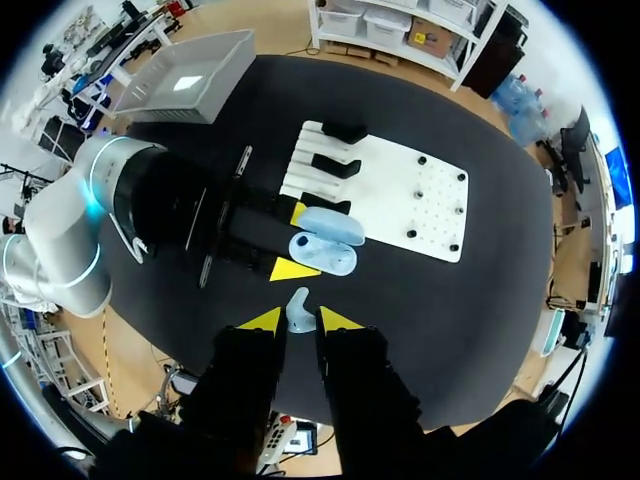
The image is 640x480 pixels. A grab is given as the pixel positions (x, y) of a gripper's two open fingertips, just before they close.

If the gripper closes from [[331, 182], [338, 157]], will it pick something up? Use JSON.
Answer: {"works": true}

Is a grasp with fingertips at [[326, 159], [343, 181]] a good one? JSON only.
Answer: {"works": false, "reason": "finger_hits_object"}

